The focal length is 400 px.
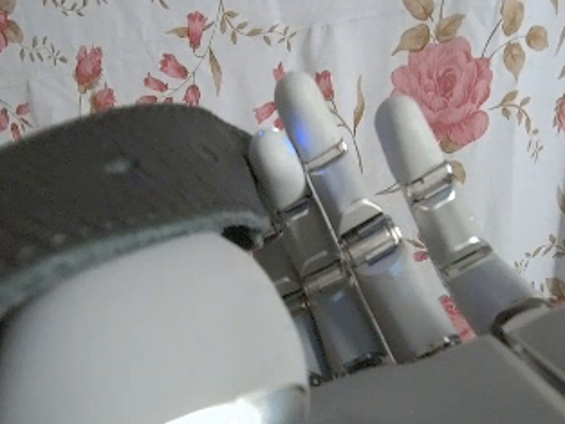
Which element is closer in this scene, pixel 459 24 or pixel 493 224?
pixel 459 24

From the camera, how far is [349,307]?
0.363 ft

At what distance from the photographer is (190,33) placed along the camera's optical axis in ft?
1.272

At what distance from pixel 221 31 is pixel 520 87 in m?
0.260

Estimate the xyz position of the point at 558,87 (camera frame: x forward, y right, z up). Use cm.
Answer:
(36.1, 23.5, 9.5)

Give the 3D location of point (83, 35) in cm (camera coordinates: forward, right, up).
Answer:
(40.4, -19.2, 15.4)

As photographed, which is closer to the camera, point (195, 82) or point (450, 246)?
point (450, 246)

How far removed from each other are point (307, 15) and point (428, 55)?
0.107 m

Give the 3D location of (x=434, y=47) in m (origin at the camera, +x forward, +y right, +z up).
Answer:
(0.351, 0.125, 0.122)

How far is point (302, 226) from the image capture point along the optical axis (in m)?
0.121

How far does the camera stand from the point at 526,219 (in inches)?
15.02

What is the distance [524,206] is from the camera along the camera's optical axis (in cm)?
37.8

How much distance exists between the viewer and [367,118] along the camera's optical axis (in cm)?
37.8

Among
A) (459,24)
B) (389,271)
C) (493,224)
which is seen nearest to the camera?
(389,271)

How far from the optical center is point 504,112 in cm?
35.3

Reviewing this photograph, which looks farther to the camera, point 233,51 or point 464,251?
point 233,51

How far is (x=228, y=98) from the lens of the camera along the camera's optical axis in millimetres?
397

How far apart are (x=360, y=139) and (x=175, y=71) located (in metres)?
0.185

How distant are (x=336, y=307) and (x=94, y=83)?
0.390 meters

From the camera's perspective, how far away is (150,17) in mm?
391

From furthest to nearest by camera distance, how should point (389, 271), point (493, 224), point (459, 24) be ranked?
point (493, 224)
point (459, 24)
point (389, 271)

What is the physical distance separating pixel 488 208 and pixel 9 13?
48.8cm

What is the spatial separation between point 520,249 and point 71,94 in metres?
0.466
